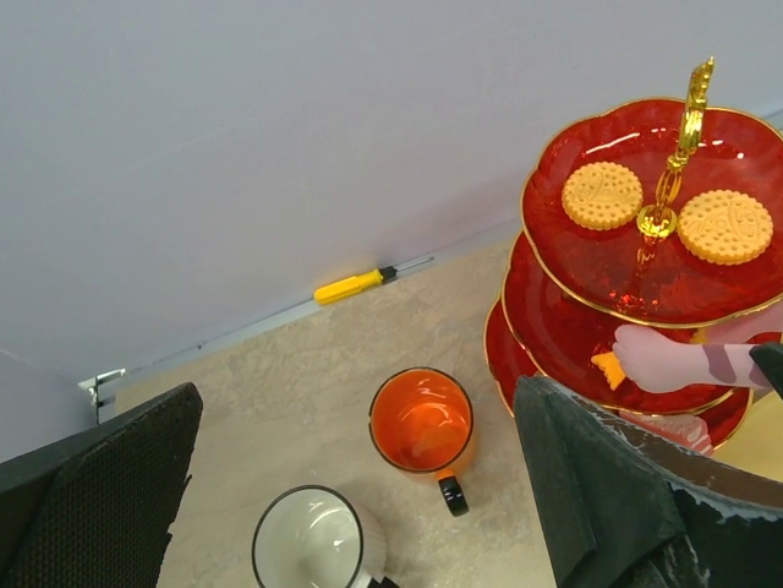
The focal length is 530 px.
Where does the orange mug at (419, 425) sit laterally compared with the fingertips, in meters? My estimate is 0.033m right.
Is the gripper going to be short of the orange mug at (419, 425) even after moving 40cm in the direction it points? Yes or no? no
